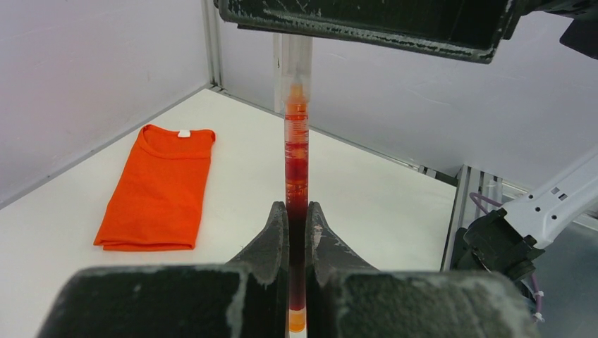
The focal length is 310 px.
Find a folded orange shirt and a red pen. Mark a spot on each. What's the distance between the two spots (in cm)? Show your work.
Folded orange shirt: pixel (159, 186), depth ≈ 55.9 cm
Red pen: pixel (297, 151), depth ≈ 12.3 cm
Gap across the image ≈ 26.7 cm
Depth gap = 55.9 − 12.3 = 43.6 cm
Distance = √(gap across the image² + depth gap²) = √(26.7² + 43.6²) = 51.1 cm
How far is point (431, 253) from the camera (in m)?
0.537
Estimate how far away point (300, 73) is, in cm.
10.9
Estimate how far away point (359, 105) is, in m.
0.755
